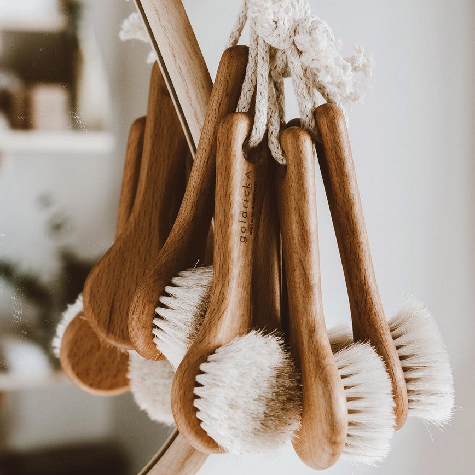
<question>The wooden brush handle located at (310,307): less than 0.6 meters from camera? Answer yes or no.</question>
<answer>yes</answer>
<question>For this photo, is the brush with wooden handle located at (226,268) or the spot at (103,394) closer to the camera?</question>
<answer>Looks like the brush with wooden handle located at (226,268).</answer>
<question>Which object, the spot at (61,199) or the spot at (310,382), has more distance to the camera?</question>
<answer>The spot at (61,199) is further away.</answer>
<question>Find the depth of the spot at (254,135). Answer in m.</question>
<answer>0.345 meters or so.</answer>
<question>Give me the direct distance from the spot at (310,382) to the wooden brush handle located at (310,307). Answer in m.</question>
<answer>Close to 0.037 meters.</answer>
